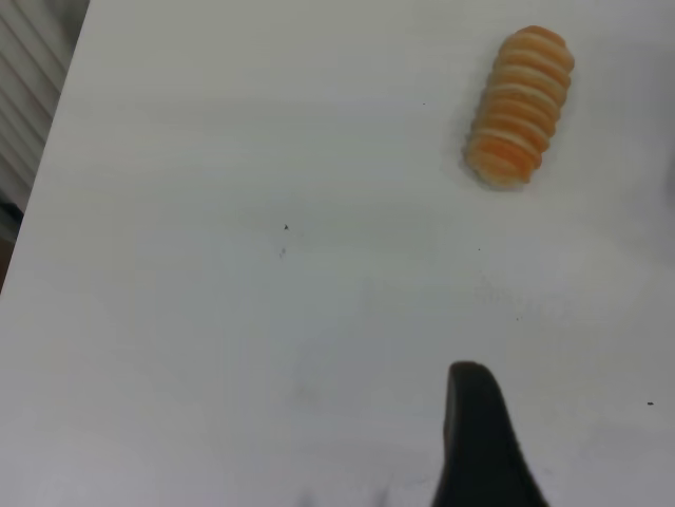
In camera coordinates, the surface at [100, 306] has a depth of 50.2 cm.
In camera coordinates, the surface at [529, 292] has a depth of 49.8 cm.
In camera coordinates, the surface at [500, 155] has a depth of 50.1 cm.
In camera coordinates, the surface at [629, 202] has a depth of 52.5 cm.
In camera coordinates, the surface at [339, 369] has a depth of 47.9 cm.
